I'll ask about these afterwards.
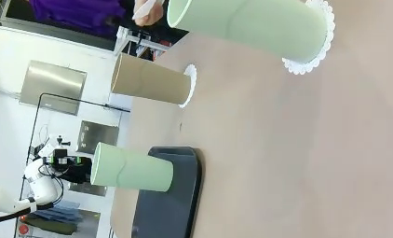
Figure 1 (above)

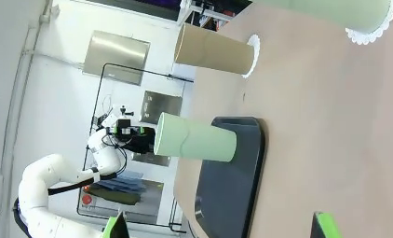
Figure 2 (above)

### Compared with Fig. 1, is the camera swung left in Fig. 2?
Yes.

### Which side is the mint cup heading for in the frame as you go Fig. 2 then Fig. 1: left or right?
Left.

